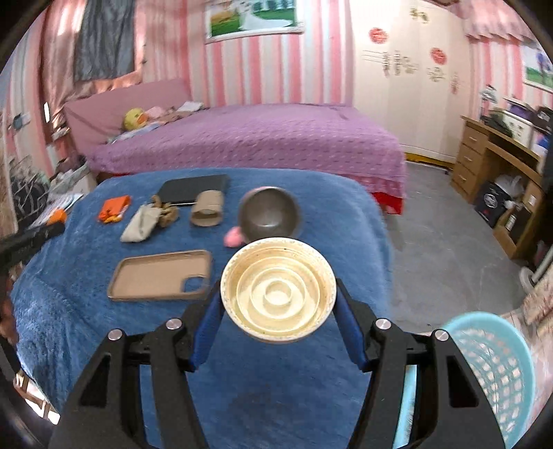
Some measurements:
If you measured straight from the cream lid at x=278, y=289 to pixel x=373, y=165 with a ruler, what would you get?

Around 934 millimetres.

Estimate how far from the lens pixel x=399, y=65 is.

Around 1438 millimetres.

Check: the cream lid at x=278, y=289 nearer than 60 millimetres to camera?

No.

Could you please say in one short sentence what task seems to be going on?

A round, cream, lid-like object seems to be being moved over a blue-covered surface with several items on it.

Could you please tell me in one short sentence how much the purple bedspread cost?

I'm sorry, but the photo can't show what the bedspread cost.

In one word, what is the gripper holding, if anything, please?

Lid

